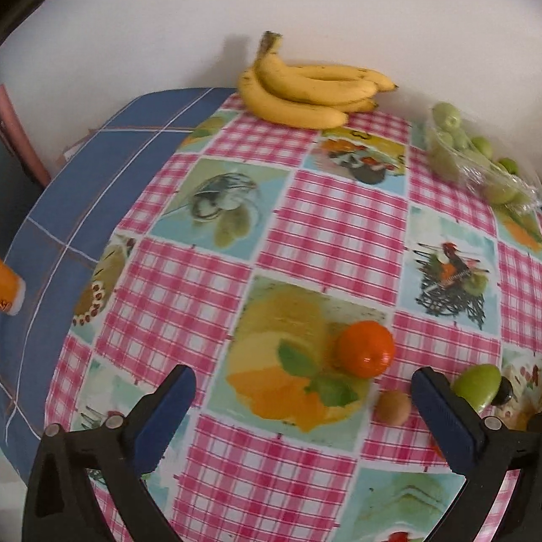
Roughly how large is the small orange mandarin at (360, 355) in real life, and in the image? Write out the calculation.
True size: about 3.9 cm
Opposite edges: (350, 373), (380, 324)
Size in pixels = sqrt((380 - 350)^2 + (373 - 324)^2) = 57 px
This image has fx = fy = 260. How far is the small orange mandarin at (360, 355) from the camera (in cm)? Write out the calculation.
Depth = focal length * true size / size in pixels = 260 * 3.9 / 57 = 17.8 cm
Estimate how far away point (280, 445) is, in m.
0.165
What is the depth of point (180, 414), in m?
0.086
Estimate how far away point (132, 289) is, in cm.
20.5
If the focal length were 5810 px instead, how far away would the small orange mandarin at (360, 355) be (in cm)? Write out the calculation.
Depth = focal length * true size / size in pixels = 5810 * 3.9 / 57 = 397.5 cm
